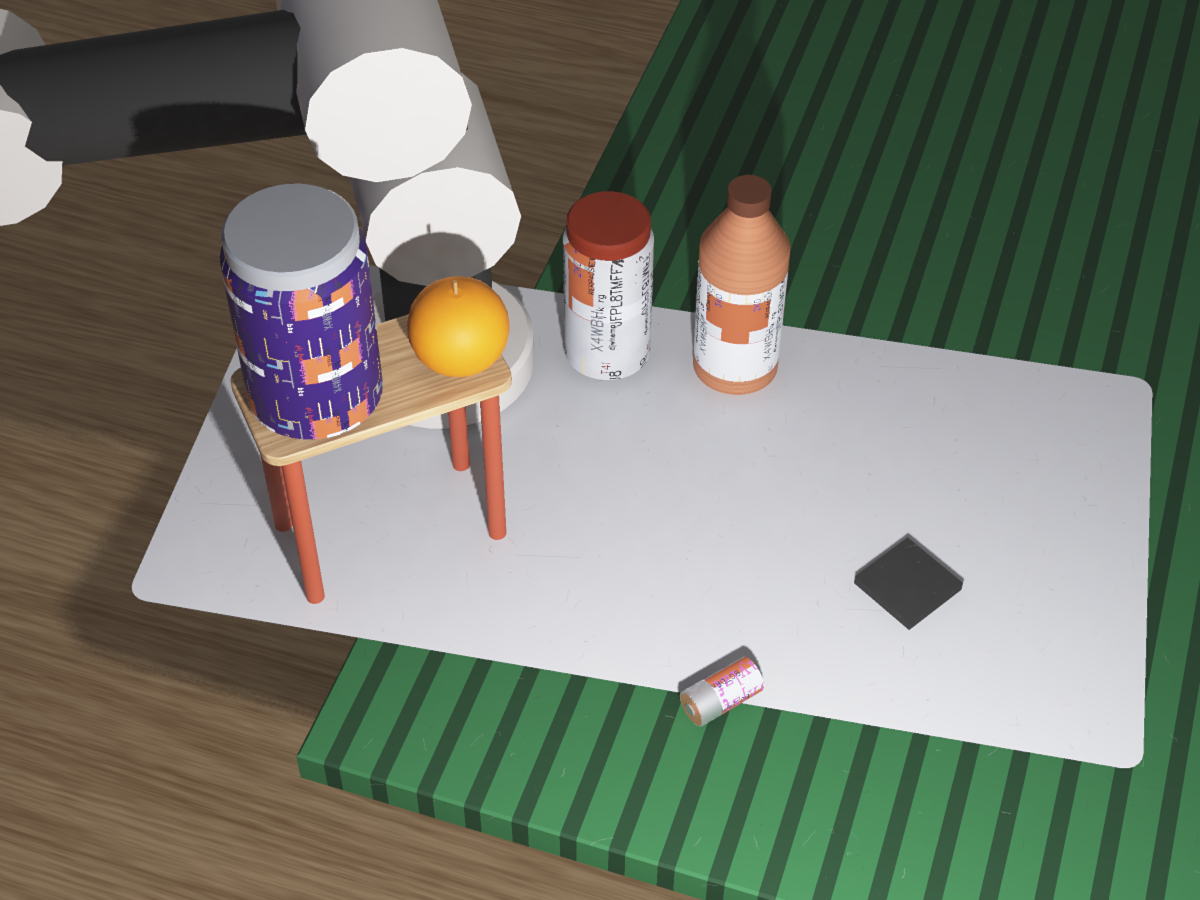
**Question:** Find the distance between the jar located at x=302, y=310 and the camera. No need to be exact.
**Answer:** 113 cm

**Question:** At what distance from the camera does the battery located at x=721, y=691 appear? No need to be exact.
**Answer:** 126 cm

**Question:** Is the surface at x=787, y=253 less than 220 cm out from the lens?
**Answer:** yes

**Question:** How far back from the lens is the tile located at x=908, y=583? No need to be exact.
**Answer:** 134 cm

